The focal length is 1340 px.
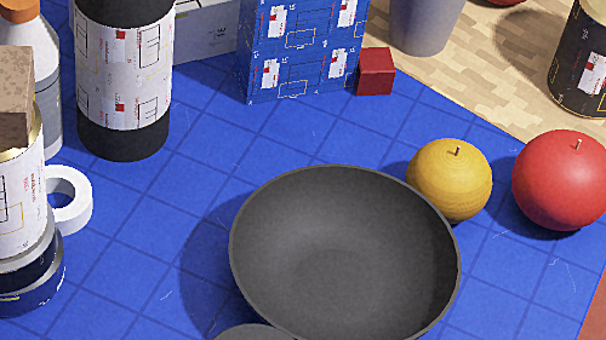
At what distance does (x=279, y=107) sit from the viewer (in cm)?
114.5

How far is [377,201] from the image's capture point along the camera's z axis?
105.6 centimetres

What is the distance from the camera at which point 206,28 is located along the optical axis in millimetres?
1145

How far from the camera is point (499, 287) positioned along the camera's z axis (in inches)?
41.23

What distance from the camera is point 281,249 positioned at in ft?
3.405

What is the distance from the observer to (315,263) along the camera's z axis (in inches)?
40.84

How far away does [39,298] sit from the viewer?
3.194ft

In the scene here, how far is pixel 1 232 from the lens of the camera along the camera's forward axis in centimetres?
90.0

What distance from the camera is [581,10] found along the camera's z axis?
1.110 m
